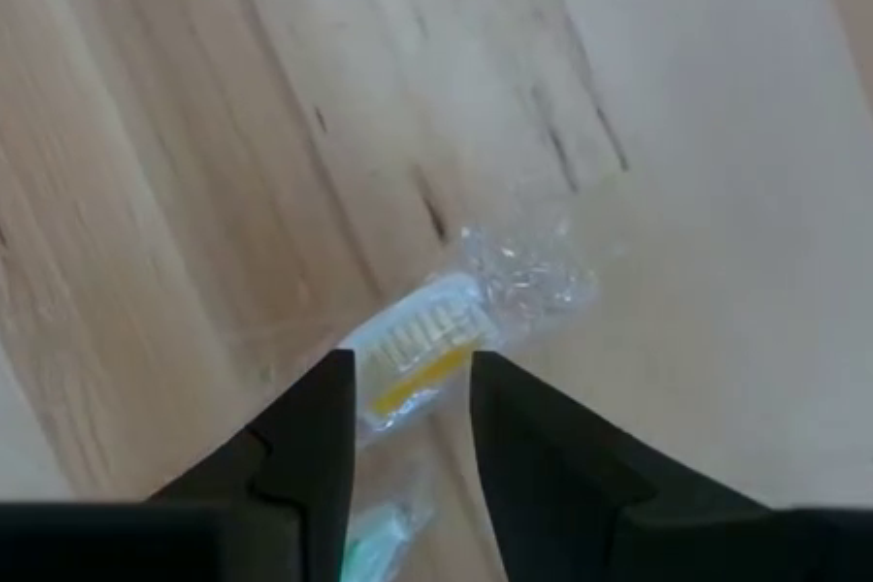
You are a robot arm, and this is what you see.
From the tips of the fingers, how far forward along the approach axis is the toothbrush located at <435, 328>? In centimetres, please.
1.6 cm
